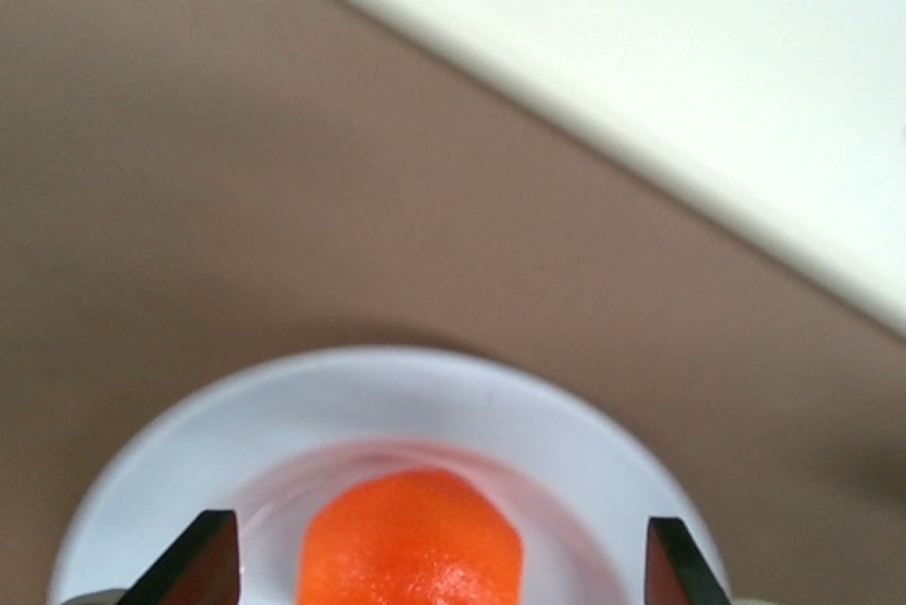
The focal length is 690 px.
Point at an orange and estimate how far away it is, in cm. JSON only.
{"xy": [409, 589], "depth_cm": 19.4}
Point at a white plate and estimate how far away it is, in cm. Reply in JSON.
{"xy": [500, 409], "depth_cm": 21.7}
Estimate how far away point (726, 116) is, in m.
0.214
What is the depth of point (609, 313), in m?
0.234
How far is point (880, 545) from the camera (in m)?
0.246
